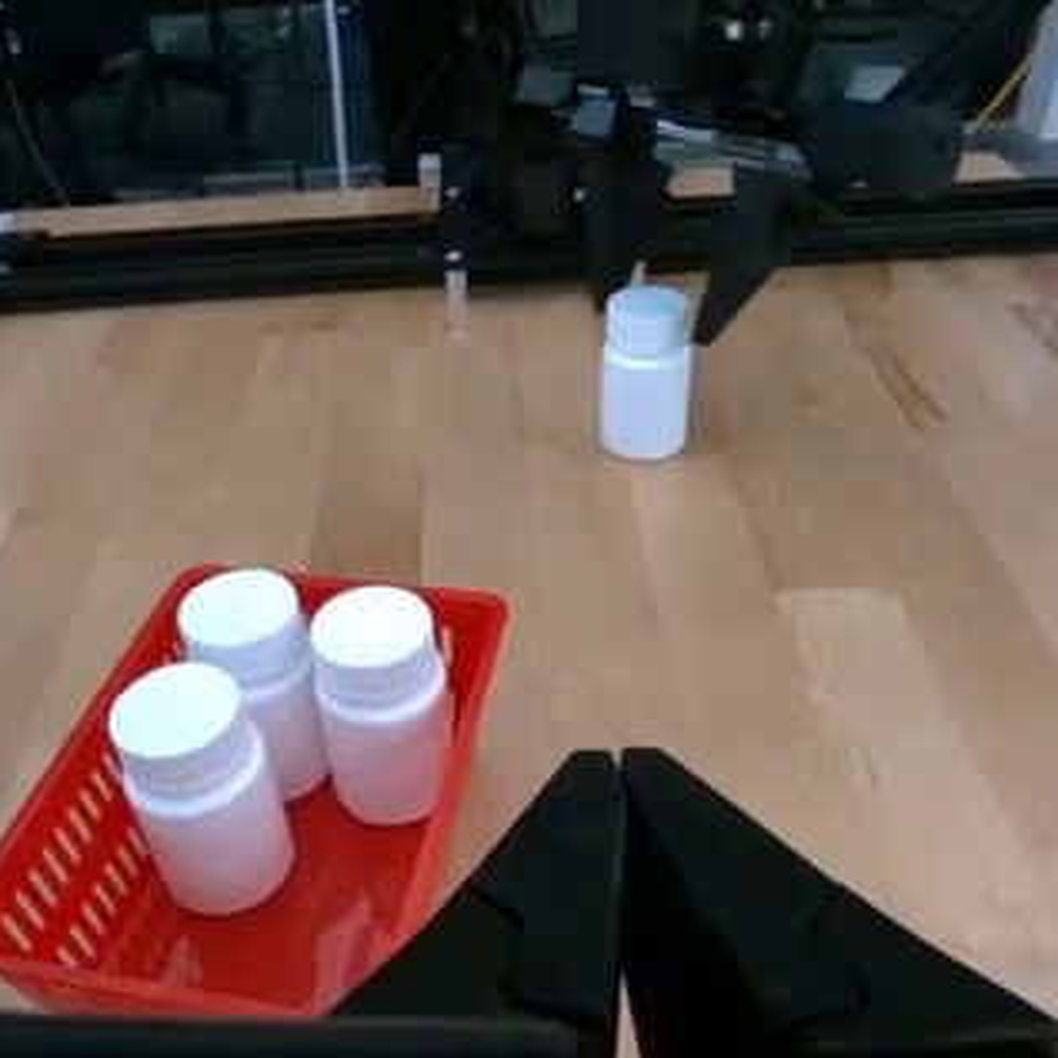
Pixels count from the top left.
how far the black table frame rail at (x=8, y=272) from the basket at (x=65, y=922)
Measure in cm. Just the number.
52.6

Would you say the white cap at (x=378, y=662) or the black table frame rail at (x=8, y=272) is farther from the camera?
black table frame rail

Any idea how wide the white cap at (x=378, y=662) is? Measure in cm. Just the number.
3.5

